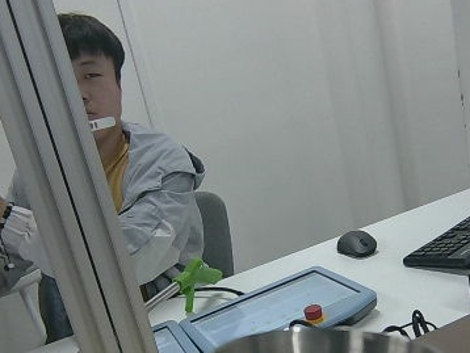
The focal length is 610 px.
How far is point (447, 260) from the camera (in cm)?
110.2
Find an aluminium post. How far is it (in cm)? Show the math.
Location: (61, 207)
Edges: (31, 208), (106, 184)
Apparent size = sqrt((106 - 31)^2 + (208 - 184)^2) = 79 px
Actual size ≈ 6.0 cm
Distance = focal length * actual size / apparent size = 610 * 6.0 / 79 = 46.3 cm
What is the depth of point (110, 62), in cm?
125.9
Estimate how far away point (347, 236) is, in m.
1.319
